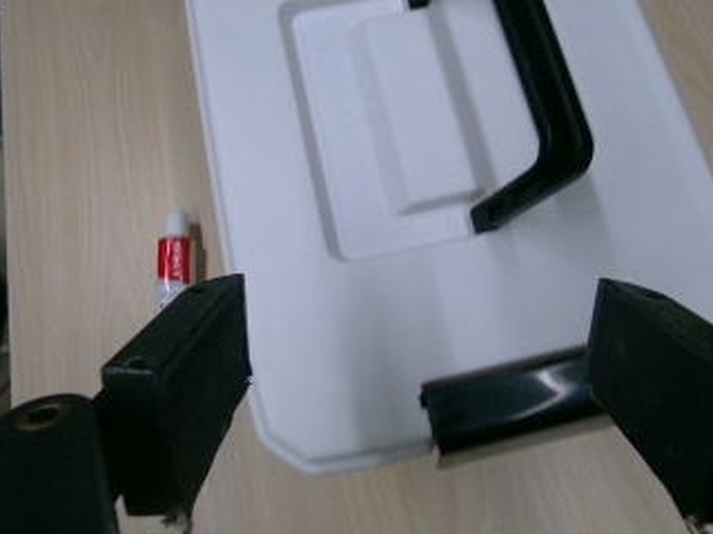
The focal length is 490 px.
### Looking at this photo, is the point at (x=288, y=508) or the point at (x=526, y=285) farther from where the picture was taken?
The point at (x=288, y=508)

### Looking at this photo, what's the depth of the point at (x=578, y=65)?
About 0.179 m

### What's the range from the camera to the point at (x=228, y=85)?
About 0.182 m

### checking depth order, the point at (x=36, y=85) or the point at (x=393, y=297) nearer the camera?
The point at (x=393, y=297)

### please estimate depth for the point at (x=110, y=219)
About 0.323 m

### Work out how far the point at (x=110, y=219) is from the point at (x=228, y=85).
About 0.186 m

